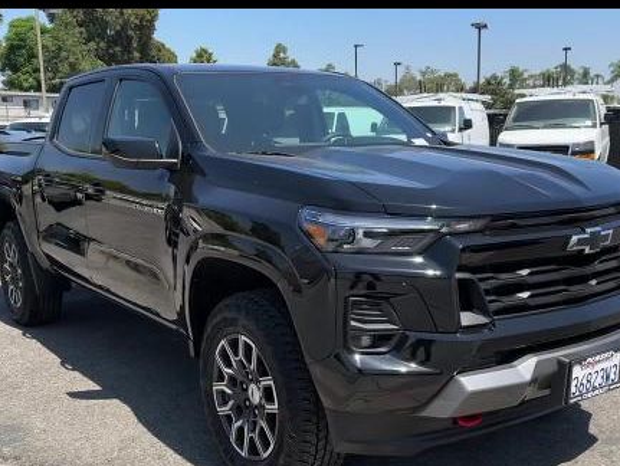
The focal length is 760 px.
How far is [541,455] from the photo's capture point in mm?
3690

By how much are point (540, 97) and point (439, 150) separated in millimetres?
12812

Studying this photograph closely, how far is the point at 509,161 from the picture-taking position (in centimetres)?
356

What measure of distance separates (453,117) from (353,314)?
13.9m

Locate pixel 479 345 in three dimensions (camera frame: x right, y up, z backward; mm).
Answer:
(617, -411, -2758)

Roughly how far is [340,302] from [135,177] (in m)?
1.87

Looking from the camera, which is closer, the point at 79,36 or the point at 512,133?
the point at 512,133

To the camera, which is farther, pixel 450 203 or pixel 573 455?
pixel 573 455

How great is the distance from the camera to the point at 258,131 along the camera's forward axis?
4036 mm

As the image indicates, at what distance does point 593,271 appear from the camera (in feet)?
10.4

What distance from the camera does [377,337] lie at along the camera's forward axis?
9.05ft

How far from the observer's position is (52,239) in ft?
17.9

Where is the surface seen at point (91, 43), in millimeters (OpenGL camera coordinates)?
(-18210, 15726, -63746)

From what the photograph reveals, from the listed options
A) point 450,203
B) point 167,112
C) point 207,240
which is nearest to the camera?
point 450,203

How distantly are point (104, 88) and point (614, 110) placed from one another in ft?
65.2

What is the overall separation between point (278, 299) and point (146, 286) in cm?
130

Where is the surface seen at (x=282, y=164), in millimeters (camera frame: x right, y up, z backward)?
(-120, 297, -3332)

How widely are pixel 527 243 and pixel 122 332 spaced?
3985mm

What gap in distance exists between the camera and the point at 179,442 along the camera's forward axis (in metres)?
3.96

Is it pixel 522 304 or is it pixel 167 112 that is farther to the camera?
pixel 167 112

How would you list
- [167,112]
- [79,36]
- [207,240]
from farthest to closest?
[79,36] → [167,112] → [207,240]

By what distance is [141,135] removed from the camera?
4.38m

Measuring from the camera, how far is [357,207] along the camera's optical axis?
2.83 meters
